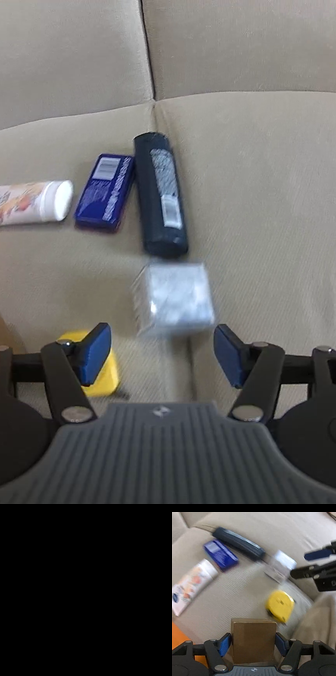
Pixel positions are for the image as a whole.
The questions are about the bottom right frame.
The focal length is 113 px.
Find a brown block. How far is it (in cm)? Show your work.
Position in the image: (253, 642)
Opposite edges: (231, 641), (274, 641)
Size in pixels = 274 - 231 = 43 px
Physical size ≈ 5.2 cm
Depth = focal length * physical size / size in pixels = 113 * 5.2 / 43 = 13.7 cm
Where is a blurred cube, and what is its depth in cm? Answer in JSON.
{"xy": [281, 566], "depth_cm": 19.8}
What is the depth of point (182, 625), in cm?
19.3
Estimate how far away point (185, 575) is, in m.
0.193
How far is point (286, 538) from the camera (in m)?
0.245
